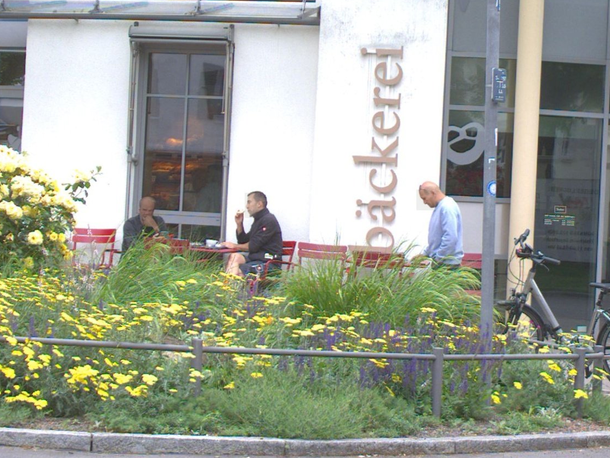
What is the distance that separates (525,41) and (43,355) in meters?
10.5

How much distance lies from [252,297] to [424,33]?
22.5 ft

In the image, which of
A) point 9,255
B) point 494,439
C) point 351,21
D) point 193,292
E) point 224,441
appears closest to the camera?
point 224,441

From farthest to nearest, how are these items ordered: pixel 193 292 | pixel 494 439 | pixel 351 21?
pixel 351 21
pixel 193 292
pixel 494 439

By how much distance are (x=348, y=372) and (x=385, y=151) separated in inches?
329

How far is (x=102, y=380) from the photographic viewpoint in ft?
32.5

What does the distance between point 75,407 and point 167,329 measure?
682 millimetres

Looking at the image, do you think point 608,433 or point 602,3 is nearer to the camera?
point 608,433

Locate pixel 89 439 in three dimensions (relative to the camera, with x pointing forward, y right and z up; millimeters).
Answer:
(9425, -1080, -1044)

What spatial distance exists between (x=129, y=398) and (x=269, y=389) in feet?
2.49

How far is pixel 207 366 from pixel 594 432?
2.43 metres

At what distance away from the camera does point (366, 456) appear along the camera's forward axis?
9.86 meters

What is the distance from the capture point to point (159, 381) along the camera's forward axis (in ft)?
32.0

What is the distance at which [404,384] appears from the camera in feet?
35.2

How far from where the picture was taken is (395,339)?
11.1 m

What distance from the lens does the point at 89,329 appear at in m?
10.5

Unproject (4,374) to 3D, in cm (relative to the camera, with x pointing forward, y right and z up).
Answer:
(1006, -161, -77)

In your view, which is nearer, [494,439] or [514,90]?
[494,439]

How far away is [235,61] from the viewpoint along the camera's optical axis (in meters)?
22.6

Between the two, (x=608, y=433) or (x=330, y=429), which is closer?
(x=330, y=429)

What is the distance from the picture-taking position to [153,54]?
19708 mm

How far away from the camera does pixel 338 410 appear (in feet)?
32.7

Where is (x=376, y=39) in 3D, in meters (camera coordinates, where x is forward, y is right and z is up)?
(18.96, 0.72, 1.90)
